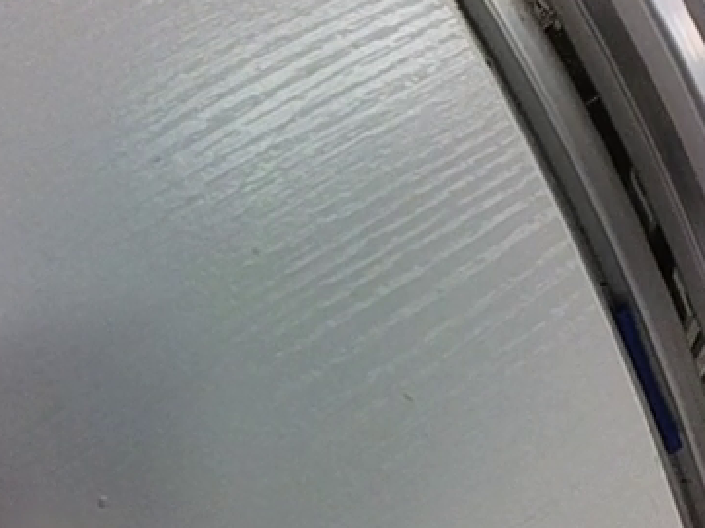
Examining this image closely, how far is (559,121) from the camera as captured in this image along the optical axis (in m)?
0.12

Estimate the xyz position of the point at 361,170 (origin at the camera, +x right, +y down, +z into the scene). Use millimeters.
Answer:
(1, -15, 109)

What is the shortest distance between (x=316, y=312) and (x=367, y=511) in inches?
1.40

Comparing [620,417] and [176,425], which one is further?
[620,417]

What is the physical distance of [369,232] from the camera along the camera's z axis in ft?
0.36

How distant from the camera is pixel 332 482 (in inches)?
4.19

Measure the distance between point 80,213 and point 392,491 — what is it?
0.07 metres

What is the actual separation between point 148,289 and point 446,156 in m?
0.05

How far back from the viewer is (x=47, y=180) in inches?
3.70

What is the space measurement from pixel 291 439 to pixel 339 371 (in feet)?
0.04

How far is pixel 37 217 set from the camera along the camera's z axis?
0.09m

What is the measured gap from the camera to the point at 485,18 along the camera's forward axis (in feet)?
0.39

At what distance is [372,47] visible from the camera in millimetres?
109

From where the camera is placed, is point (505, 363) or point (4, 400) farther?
point (505, 363)

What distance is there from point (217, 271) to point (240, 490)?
3.6cm

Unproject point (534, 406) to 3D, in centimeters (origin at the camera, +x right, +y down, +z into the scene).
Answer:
(3.4, 2.6, 11.8)

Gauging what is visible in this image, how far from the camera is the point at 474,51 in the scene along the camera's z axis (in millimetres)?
114

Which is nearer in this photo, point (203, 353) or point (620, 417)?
point (203, 353)

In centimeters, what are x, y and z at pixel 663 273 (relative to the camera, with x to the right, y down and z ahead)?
(6.8, 0.1, 13.4)

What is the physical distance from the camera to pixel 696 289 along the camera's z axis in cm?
13.2

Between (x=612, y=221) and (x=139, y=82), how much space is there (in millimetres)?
93
